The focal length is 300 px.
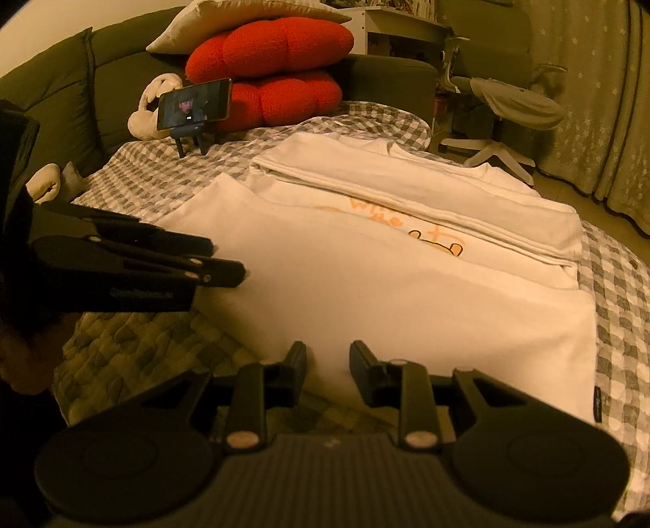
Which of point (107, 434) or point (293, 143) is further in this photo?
point (293, 143)

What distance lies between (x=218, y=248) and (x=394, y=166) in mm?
217

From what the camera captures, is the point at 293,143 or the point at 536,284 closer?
the point at 536,284

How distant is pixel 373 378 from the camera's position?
9.7 centimetres

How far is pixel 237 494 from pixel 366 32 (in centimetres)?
138.4

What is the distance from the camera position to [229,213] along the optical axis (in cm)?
27.3

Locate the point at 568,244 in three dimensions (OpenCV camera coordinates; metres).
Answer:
(0.207, -0.031, 0.204)

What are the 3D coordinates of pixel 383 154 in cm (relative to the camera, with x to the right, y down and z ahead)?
(6.4, -15.7, 35.3)

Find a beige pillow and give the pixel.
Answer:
[243, 16]

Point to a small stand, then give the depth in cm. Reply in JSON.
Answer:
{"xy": [189, 130], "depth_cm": 43.7}

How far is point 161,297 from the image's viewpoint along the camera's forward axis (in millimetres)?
130

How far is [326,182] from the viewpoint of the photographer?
0.978ft

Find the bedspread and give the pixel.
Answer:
[617,325]

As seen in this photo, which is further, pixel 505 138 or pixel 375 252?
pixel 505 138

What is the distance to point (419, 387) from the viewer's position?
0.254 feet

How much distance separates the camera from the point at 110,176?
48.2cm

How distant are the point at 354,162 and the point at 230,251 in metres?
0.187

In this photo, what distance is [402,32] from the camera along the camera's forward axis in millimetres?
1034

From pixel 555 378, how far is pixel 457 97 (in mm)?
2022

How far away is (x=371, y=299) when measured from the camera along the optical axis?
0.647 feet

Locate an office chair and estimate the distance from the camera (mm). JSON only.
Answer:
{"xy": [499, 94], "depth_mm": 929}

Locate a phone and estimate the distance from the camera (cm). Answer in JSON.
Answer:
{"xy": [195, 103], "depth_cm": 43.0}
